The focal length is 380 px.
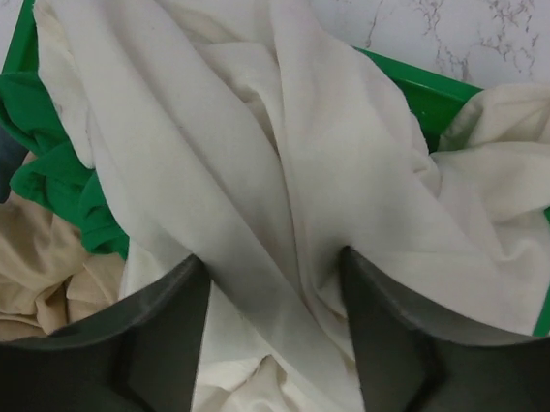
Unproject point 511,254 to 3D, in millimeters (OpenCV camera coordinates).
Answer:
(139, 29, 218)

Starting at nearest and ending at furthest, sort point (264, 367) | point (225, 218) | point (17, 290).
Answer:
1. point (225, 218)
2. point (264, 367)
3. point (17, 290)

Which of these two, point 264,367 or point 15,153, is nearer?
point 264,367

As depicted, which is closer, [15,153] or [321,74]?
[321,74]

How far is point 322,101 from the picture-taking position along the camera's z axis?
13.5 cm

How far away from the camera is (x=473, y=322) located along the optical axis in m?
0.080

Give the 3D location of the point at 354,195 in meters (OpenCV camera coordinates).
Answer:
(0.028, -0.004, 0.133)

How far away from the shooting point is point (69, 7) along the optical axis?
5.20 inches

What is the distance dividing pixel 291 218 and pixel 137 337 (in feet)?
0.238

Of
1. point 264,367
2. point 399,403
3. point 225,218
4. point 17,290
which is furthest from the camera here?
point 17,290

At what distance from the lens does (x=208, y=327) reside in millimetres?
153

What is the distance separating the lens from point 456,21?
0.915 feet

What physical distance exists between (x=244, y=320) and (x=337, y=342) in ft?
0.124

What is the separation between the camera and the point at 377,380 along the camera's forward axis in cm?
10.3

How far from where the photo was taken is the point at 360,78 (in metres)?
0.137

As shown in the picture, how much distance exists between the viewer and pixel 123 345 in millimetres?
71

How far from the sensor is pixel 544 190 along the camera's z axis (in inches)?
8.50

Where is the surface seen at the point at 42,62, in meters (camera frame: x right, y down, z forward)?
(-0.127, -0.079, 0.207)

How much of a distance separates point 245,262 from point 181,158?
1.62 inches

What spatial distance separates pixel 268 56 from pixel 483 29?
22.0 centimetres

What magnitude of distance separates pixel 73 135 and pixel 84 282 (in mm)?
81

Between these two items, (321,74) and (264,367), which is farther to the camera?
(264,367)

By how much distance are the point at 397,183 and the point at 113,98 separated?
0.101m
